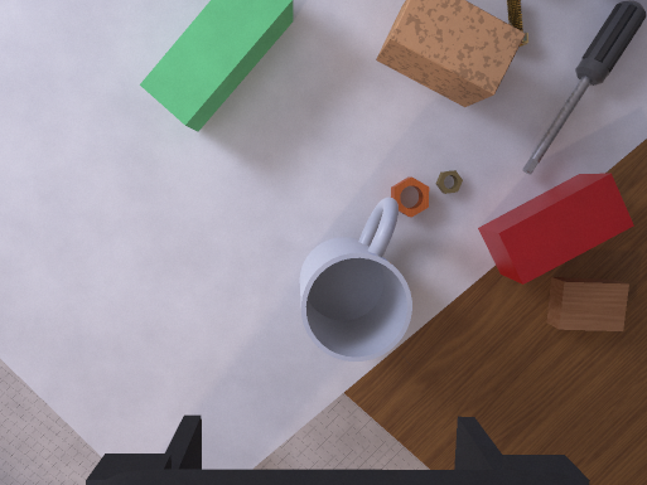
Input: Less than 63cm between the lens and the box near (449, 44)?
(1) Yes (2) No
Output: (1) Yes
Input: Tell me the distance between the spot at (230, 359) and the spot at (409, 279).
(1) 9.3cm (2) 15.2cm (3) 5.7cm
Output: (2) 15.2cm
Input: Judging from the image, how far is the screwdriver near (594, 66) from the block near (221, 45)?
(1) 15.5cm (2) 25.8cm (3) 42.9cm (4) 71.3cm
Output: (2) 25.8cm
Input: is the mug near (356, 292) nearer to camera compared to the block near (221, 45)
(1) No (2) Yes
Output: (1) No
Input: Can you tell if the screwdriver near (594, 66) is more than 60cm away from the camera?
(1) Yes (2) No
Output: (2) No
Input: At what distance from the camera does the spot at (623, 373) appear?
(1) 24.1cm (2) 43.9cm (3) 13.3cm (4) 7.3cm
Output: (2) 43.9cm
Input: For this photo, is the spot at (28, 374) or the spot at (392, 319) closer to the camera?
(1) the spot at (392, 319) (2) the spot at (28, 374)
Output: (1) the spot at (392, 319)
